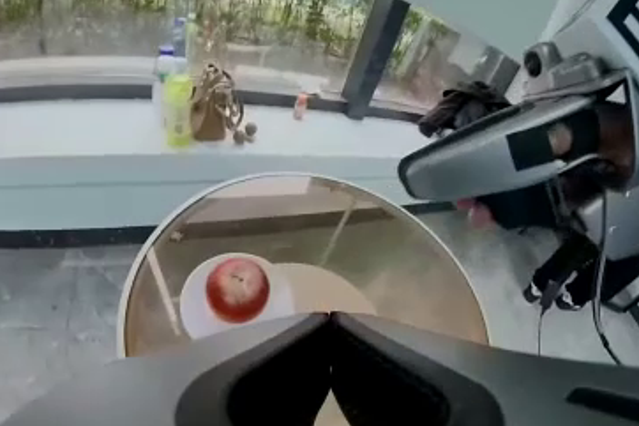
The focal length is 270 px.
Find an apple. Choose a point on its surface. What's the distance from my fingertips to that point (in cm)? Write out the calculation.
Where the fingertips would meet: pixel (349, 309), depth ≈ 11.0 cm
Apple: pixel (235, 285), depth ≈ 30.8 cm
Ahead = object depth - fingertip depth = 30.8 - 11.0 = 19.8 cm
Right of the fingertips ≈ -12.6 cm
Down from the fingertips ≈ 6.9 cm
Distance = √(ahead² + right² + down²) = √(19.8² + (-12.6)² + 6.9²) = 24.5 cm
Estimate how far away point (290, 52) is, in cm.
103.5
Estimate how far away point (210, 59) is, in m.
0.928
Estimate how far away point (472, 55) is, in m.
1.389
